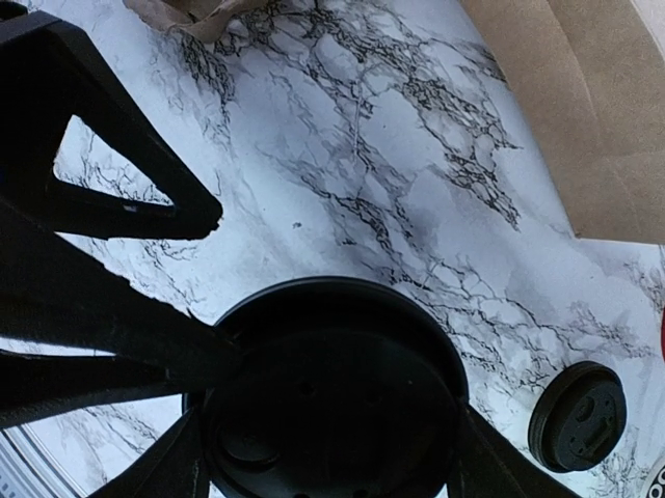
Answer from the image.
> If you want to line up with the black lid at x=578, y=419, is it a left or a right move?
Right.
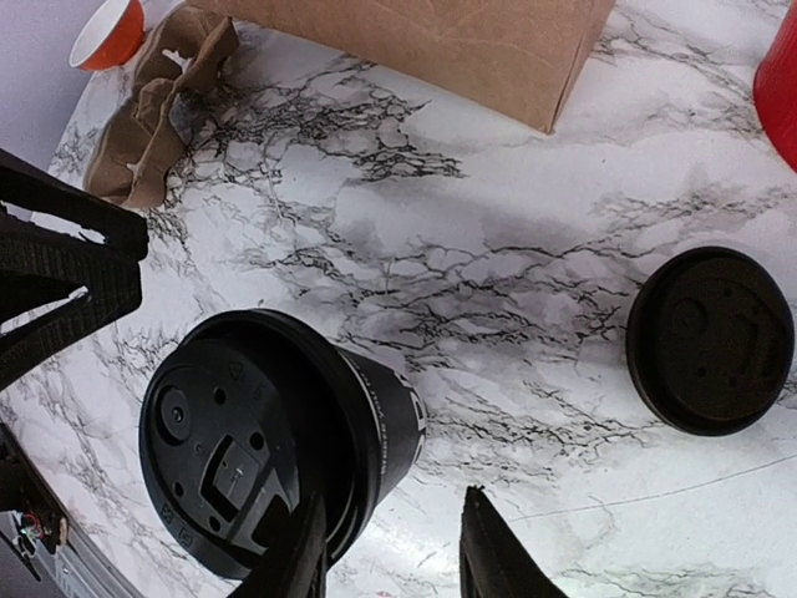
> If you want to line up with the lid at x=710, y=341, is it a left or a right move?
Right.
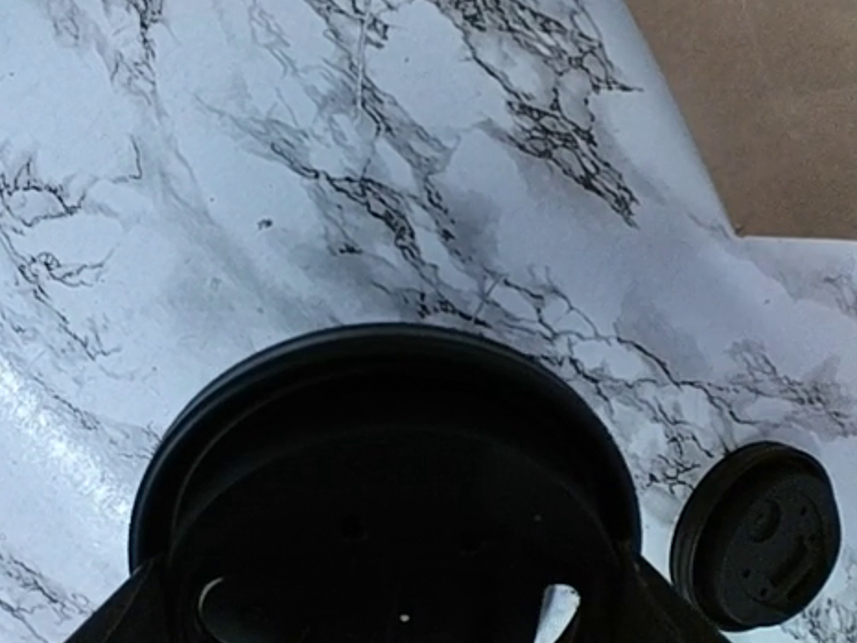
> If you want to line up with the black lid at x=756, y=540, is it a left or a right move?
Right.
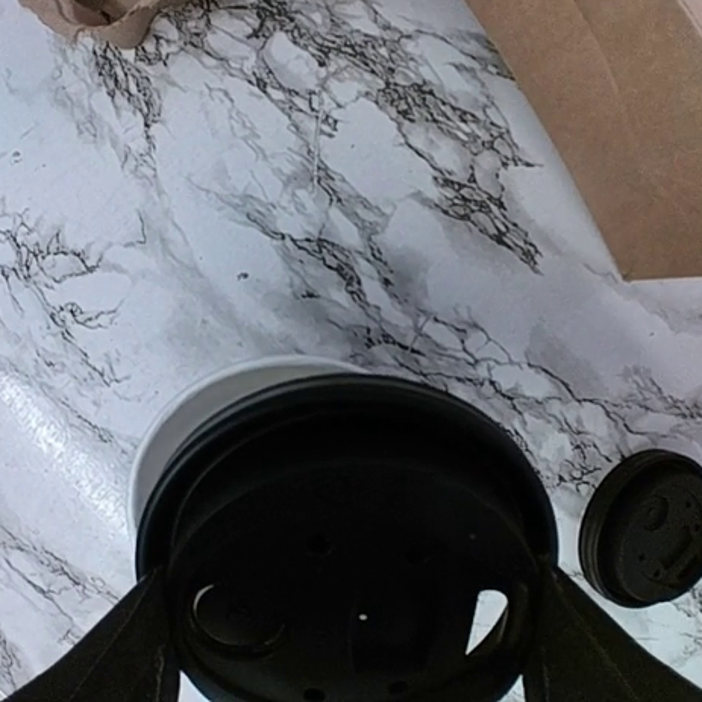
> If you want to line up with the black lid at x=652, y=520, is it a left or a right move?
Right.
